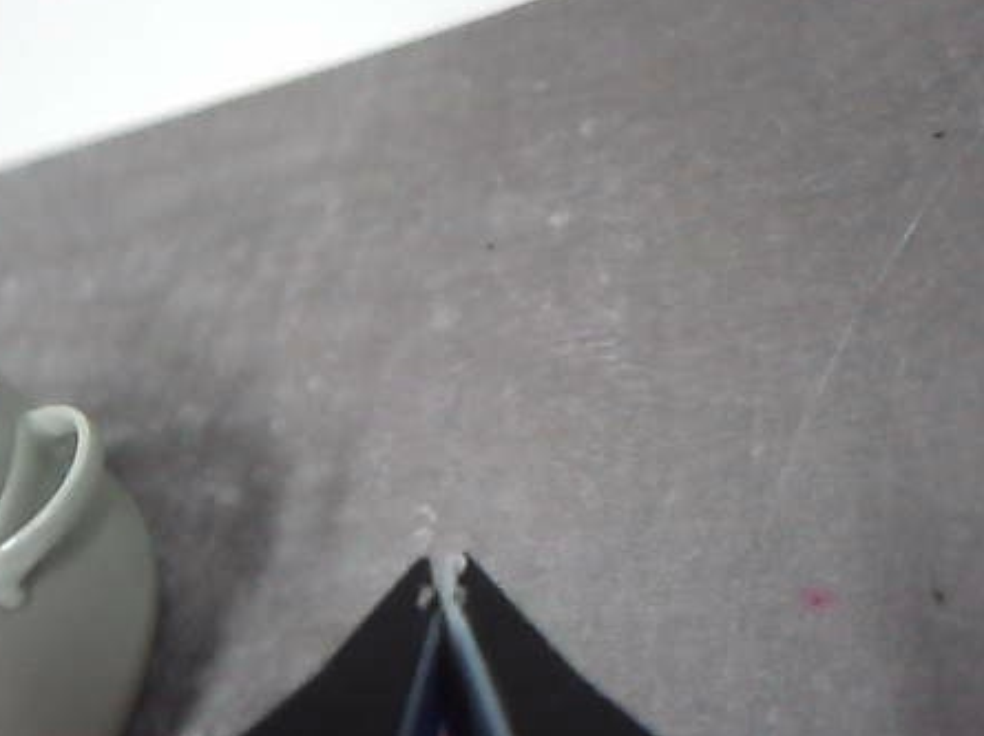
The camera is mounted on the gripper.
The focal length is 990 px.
1. left shift needed to align gripper with the pot located at 32,659? (yes/no)
yes
2. Along the approach vector, what's the offset from the TCP to the pot located at 32,659 in centimetres? A rough figure will do.
17
3. wrist camera: gripper needs up or down to point at the pot located at 32,659?
down
